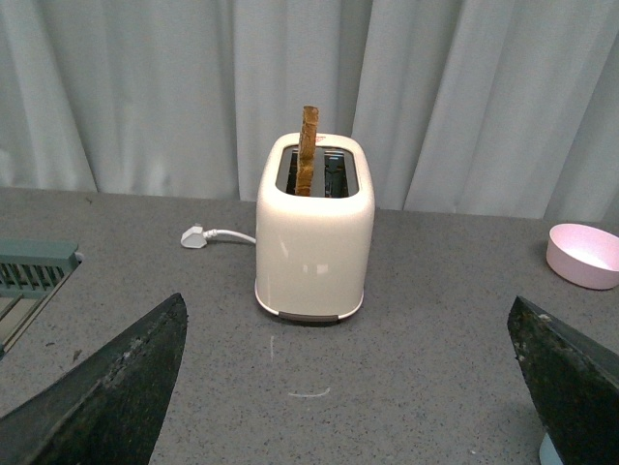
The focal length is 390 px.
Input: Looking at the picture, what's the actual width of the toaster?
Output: Roughly 0.121m
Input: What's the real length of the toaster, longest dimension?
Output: Roughly 0.248m
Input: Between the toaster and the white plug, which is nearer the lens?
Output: The toaster
